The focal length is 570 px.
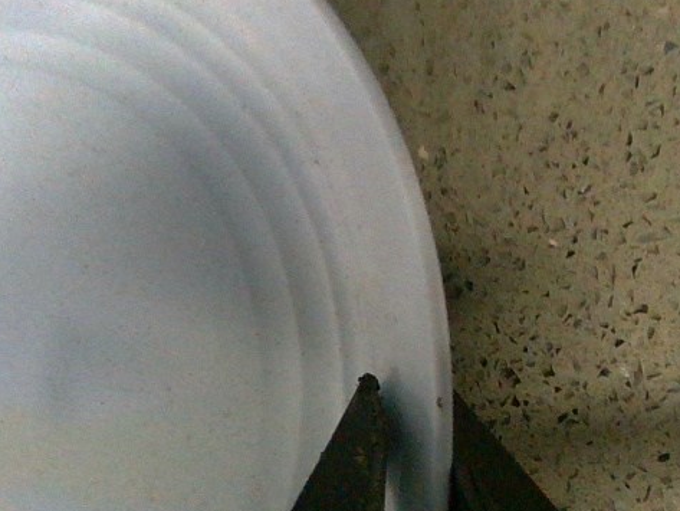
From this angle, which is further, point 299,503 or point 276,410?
point 276,410

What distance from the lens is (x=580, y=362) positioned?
10.8cm

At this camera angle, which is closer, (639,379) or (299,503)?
(299,503)

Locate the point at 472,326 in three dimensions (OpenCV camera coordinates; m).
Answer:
(0.026, 0.014, 0.111)

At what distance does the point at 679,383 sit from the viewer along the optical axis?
10.5 centimetres

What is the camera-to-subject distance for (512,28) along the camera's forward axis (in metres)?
0.115

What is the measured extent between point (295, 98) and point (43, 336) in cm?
7.2

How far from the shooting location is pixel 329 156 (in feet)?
0.336

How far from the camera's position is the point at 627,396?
0.349ft

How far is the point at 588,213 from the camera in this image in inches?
4.32

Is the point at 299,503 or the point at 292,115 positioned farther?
the point at 292,115

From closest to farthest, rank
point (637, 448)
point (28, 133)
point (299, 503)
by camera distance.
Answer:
point (299, 503)
point (637, 448)
point (28, 133)

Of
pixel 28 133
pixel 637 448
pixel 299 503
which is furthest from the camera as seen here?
pixel 28 133

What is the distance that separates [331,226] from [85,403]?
63mm

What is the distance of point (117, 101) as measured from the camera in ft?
0.405

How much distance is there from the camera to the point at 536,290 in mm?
110

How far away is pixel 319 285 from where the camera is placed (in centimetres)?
11.0

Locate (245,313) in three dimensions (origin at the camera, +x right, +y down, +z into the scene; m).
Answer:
(-0.019, 0.012, 0.114)

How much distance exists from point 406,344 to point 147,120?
0.074 meters

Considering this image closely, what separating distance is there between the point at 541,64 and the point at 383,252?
53 mm

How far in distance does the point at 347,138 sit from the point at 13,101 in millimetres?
81

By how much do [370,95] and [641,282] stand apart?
0.208ft

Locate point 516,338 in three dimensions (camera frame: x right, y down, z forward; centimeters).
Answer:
(3.4, 1.6, 11.0)
